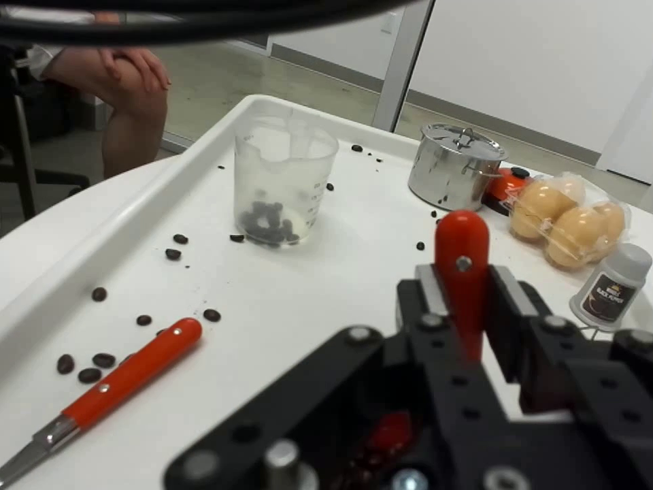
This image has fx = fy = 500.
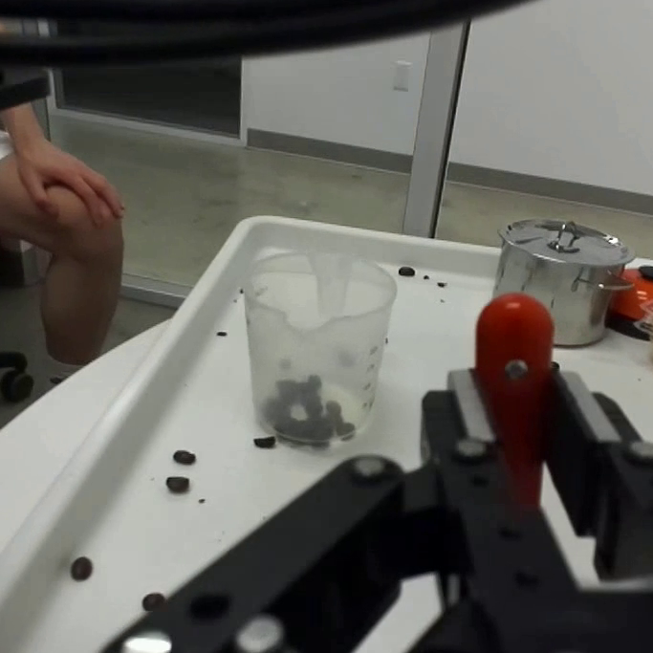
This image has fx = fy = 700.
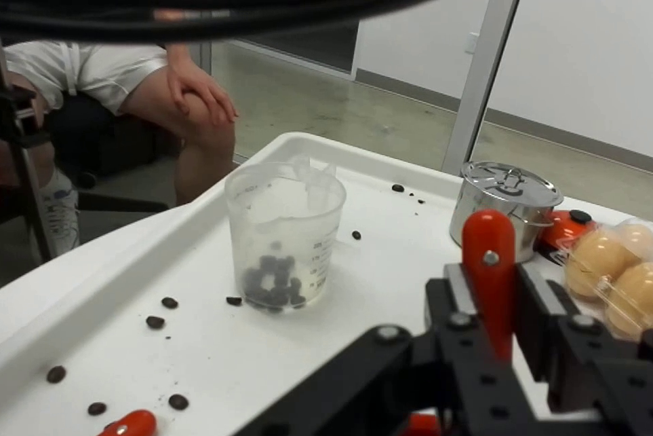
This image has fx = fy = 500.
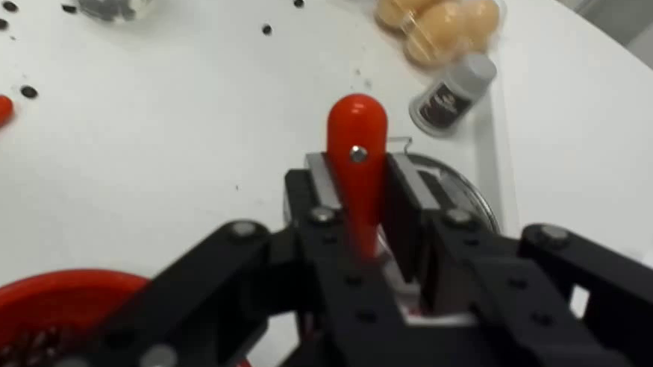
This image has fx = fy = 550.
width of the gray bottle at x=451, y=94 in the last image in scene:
1.4 inches
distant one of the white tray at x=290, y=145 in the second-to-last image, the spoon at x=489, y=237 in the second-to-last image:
the white tray
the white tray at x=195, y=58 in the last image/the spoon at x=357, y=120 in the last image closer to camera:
the spoon
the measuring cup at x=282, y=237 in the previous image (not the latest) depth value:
12.5 inches
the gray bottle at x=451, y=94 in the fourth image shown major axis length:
3.0 inches
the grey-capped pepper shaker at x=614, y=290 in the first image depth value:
16.1 inches
